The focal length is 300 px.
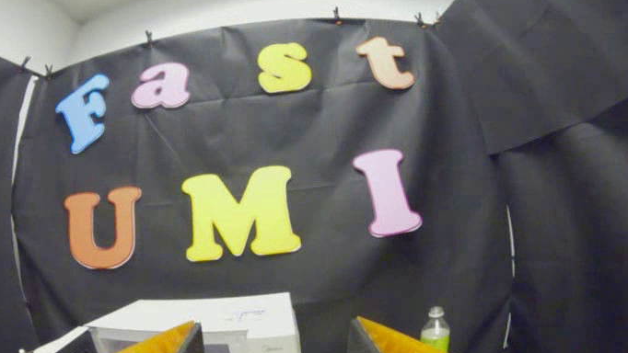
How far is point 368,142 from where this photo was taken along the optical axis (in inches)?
35.88

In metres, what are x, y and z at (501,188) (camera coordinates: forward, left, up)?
(0.875, -0.657, -0.026)

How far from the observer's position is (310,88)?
3.099 ft

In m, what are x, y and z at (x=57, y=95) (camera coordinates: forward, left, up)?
(0.792, 0.976, 0.416)

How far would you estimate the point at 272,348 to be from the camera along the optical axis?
1.273 feet

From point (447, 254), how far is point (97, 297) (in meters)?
1.15

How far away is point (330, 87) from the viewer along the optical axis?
95.2cm

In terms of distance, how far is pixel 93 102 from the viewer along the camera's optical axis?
0.84 m

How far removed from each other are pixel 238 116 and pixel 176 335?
2.837ft

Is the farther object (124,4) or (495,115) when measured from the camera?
(124,4)

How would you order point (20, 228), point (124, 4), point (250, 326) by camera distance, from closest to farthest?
point (250, 326), point (20, 228), point (124, 4)

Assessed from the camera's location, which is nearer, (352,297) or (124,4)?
(352,297)

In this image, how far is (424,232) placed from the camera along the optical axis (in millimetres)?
839

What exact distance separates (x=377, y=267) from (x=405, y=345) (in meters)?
0.74

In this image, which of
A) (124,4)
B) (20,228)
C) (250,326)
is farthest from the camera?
(124,4)

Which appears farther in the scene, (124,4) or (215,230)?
(124,4)

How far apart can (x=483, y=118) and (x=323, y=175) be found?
0.64 m

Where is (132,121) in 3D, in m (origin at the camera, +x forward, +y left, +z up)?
(0.870, 0.618, 0.237)

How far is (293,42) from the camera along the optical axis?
98.7 cm

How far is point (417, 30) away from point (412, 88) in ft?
1.27

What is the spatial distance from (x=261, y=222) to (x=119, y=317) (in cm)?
49.5

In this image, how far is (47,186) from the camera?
71.3 centimetres

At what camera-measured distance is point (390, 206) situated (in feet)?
2.79
